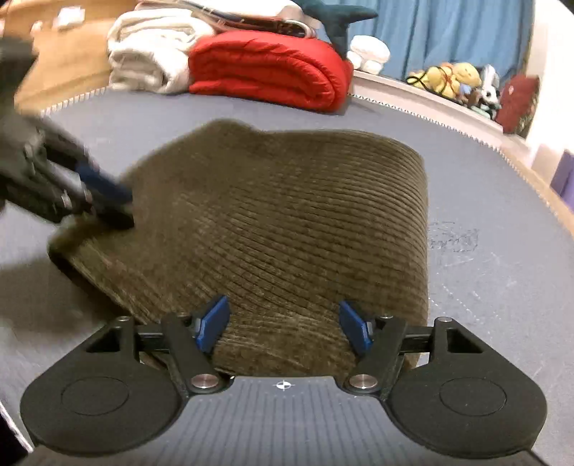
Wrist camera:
* **the spot at pixel x=413, y=88 depth from viewpoint (inches):** 40.6
* **the rolled red quilt seen at x=269, y=79 depth from viewpoint (inches):** 29.5
* **the spot at pixel x=500, y=329 depth from viewpoint (inches):** 8.0
* **the spot at pixel x=84, y=104 depth from viewpoint (inches):** 30.3
